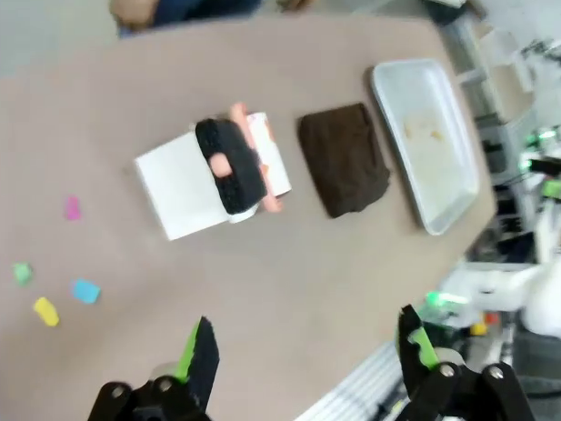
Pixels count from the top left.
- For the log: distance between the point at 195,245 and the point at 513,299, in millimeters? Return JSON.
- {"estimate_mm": 815}
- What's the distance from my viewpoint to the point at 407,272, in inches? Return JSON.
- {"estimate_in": 23.5}
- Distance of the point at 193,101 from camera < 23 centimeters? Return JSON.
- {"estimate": false}
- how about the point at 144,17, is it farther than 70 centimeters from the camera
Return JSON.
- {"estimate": false}
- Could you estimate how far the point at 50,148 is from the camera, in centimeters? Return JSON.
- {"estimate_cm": 29.9}
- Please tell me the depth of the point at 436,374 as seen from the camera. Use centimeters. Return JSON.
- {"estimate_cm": 8.1}
